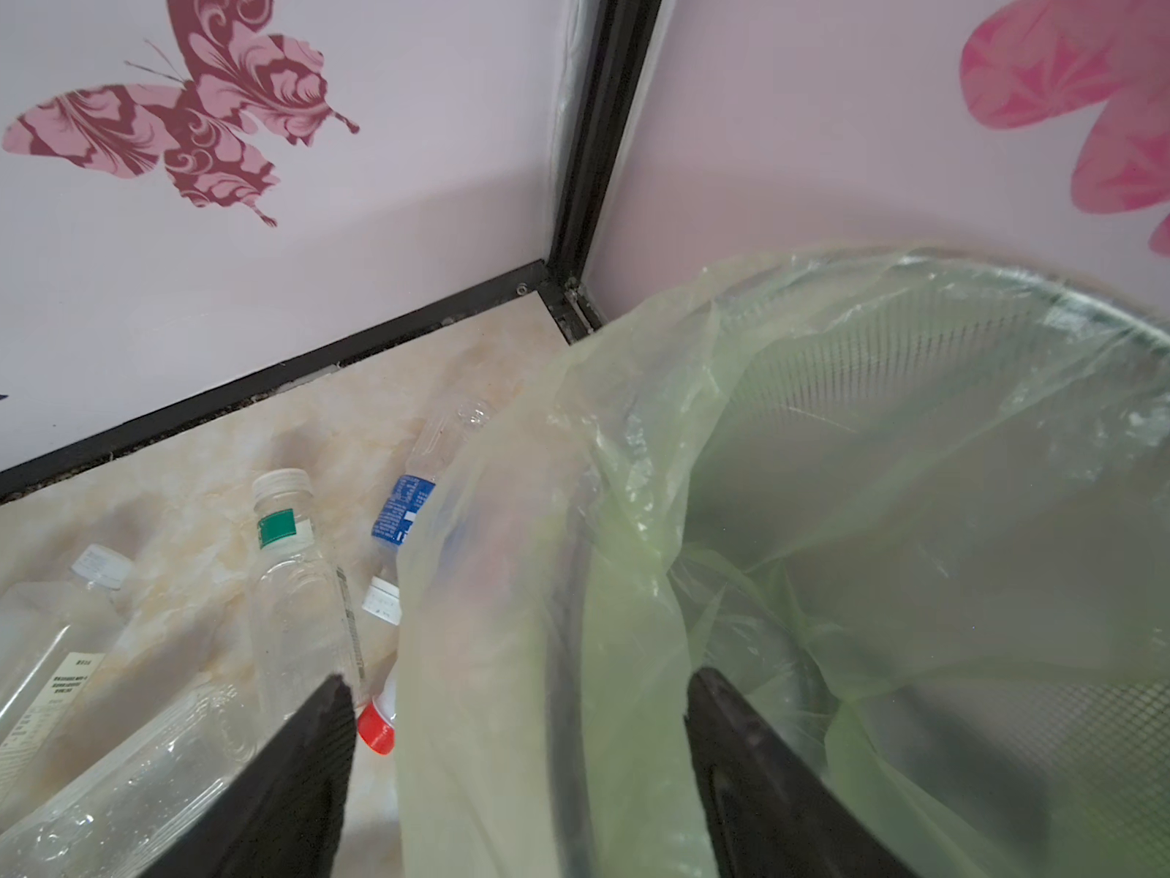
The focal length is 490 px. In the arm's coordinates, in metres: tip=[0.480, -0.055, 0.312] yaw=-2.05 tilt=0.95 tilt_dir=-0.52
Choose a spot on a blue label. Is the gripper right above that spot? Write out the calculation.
Blue label: pixel (395, 513)
Going straight down, the gripper lands at: (489, 692)
Error right in the image ~ -0.068 m
Error up in the image ~ 0.102 m
Image right, in the arm's axes = (cos(yaw), sin(yaw)) = (cos(-2.05), sin(-2.05)) = (-0.461, -0.887)
Image up, in the arm's axes = (-sin(yaw), cos(yaw)) = (0.887, -0.461)
Move = error right * image right + error up * image up = -0.068 * (-0.461, -0.887) + 0.102 * (0.887, -0.461) = (0.122, 0.013) m
Goal = tip + move = (0.480, -0.055) + (0.122, 0.013) = (0.602, -0.042) m
Distance to move = sqrt(0.122**2 + 0.013**2) = 0.123 m
Lined up (within 0.02 m)? 0.123 >= 0.02, so no
